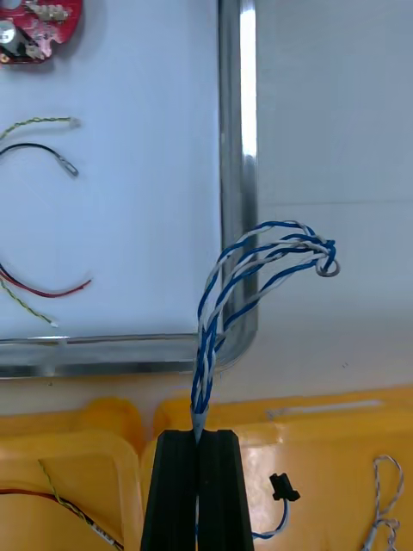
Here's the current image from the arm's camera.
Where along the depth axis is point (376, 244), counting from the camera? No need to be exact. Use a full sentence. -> In camera coordinates, point (376, 244) has a depth of 284 mm.
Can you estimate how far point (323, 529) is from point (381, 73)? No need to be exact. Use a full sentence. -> A straight line from point (381, 73) to point (323, 529) would be 396 mm long.
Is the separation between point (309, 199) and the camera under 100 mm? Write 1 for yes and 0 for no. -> 0
